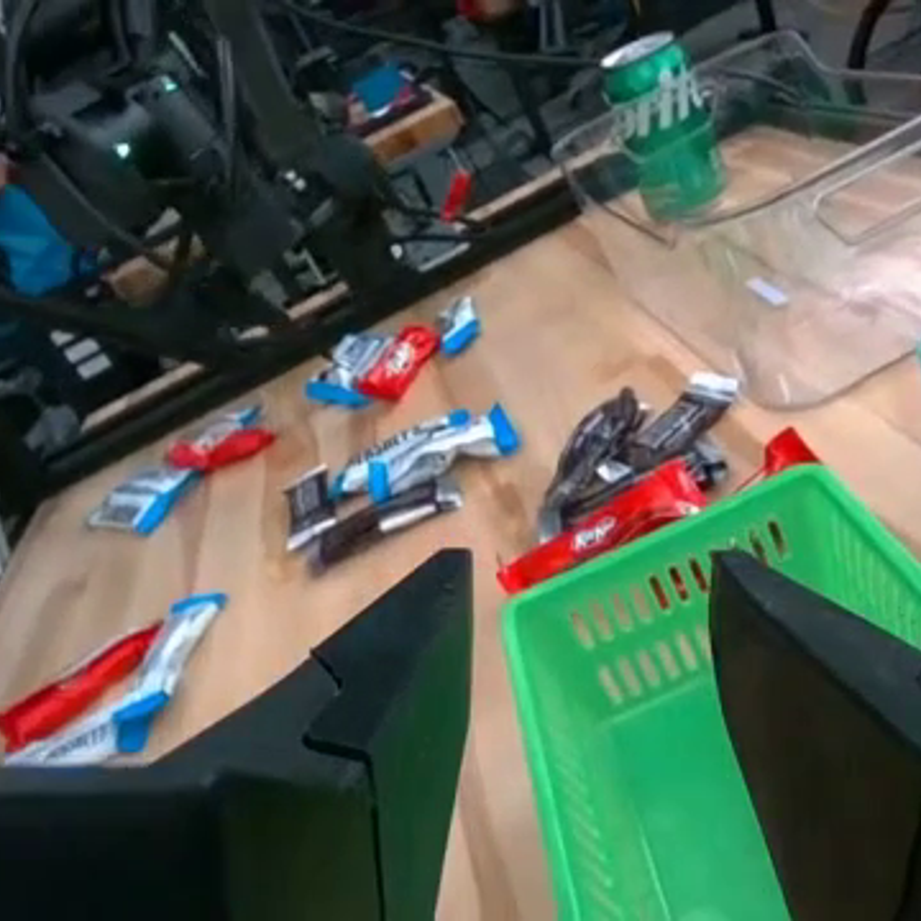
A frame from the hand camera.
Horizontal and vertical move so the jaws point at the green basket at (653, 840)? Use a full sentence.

The sideways and vertical offset from the gripper's axis to the green basket is 0.024 m to the right and 0.137 m down.

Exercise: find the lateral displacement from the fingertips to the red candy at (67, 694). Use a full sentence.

The lateral move that lines the hand up with the red candy at (67, 694) is 0.253 m to the left.

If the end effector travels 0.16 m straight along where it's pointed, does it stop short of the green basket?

no

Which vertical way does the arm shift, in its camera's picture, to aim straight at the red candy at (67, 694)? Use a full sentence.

Seen from the hand camera, aiming at the red candy at (67, 694) calls for a shift down.

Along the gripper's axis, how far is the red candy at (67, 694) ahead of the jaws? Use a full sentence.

The approach-axis offset between the TCP and the red candy at (67, 694) is 0.262 m.

